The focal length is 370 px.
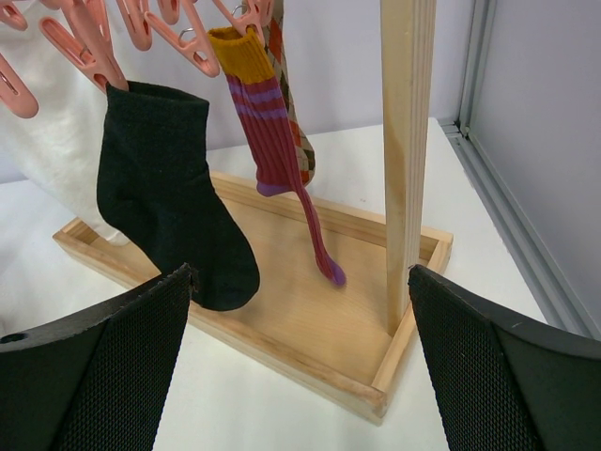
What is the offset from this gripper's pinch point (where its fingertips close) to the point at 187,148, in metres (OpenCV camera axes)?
(-0.085, -0.075, 0.121)

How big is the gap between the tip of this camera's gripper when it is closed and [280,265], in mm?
390

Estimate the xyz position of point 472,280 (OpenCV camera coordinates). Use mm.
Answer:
(217, 67, 473)

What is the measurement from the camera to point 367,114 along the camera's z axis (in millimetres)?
764

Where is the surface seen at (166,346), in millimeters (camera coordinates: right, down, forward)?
(-46, 39, 121)

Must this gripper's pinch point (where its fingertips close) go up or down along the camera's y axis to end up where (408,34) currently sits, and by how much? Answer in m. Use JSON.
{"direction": "up", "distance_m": 0.124}

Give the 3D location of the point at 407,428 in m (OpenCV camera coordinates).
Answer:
(0.102, 0.201, 0.364)

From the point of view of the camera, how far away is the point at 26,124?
1.616ft

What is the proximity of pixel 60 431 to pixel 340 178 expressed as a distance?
61.6cm

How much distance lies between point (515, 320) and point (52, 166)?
612 millimetres

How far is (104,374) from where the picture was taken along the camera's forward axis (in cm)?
8.4

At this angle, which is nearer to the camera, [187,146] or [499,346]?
[499,346]

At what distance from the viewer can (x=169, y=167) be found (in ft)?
0.90

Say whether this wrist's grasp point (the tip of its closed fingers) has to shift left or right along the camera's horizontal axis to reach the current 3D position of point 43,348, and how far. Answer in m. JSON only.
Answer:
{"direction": "left", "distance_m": 0.046}

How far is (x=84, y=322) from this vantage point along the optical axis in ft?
0.28

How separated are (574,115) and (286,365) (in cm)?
44.5

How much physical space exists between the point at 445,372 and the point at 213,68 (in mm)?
251

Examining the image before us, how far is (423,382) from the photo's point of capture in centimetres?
39.3

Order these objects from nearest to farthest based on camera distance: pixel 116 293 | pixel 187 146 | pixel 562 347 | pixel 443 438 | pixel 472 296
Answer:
pixel 562 347, pixel 472 296, pixel 187 146, pixel 443 438, pixel 116 293

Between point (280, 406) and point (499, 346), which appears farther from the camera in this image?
point (280, 406)

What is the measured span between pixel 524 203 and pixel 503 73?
0.22m

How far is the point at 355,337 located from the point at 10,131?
52.3 cm

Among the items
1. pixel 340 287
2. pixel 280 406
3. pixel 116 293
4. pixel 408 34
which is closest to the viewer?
pixel 408 34

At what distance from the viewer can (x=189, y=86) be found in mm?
718

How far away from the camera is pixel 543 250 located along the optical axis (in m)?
0.51

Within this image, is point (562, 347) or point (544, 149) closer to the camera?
point (562, 347)

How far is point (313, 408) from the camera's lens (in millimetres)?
393
